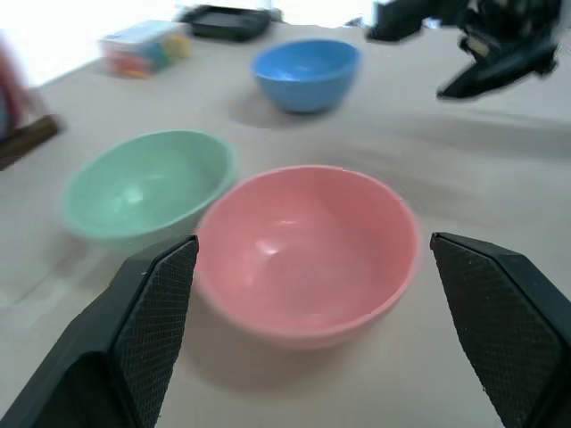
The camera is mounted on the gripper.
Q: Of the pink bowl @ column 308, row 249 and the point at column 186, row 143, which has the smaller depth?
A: That's the pink bowl @ column 308, row 249.
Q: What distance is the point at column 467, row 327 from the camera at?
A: I'd estimate 84 mm.
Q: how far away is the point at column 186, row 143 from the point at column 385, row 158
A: approx 196 mm
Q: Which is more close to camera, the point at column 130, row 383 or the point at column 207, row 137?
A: The point at column 130, row 383, I think.
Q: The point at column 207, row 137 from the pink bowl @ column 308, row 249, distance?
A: They're about 138 mm apart.
